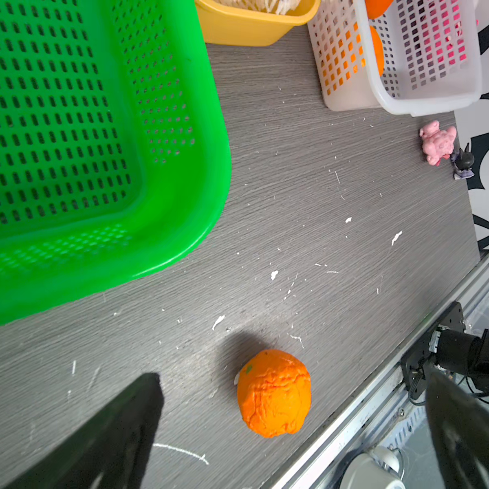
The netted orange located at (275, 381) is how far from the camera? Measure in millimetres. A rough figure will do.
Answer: 238
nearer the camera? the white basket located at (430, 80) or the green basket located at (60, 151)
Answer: green basket
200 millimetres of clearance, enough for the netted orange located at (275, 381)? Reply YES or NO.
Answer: YES
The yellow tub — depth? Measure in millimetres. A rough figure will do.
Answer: 242
